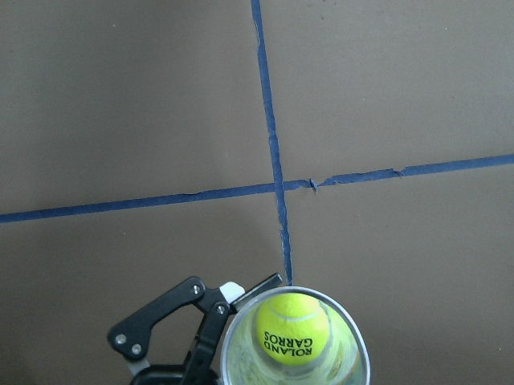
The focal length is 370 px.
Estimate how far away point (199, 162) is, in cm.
41.7
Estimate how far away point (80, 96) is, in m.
0.43
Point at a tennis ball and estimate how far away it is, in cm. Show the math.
Position in the image: (291, 321)
Opposite edges: (255, 329), (329, 329)
Size in pixels = 329 - 255 = 74 px
Real size ≈ 4.1 cm
Depth = focal length · real size / size in pixels = 370 · 4.1 / 74 = 20.5 cm
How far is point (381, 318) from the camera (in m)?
0.39
